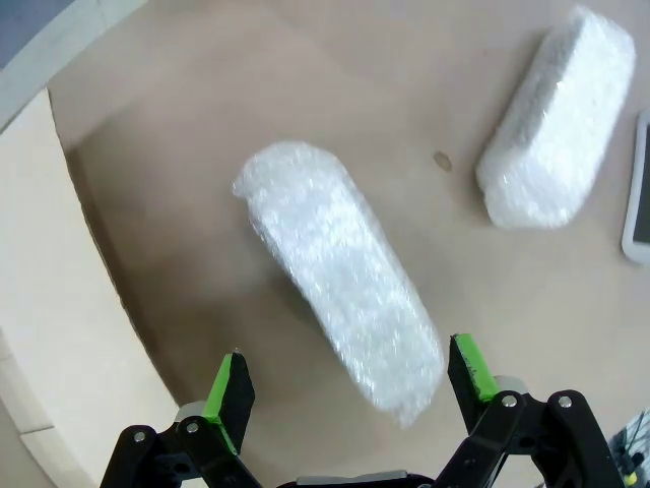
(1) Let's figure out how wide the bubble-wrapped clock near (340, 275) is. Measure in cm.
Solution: 5.3 centimetres
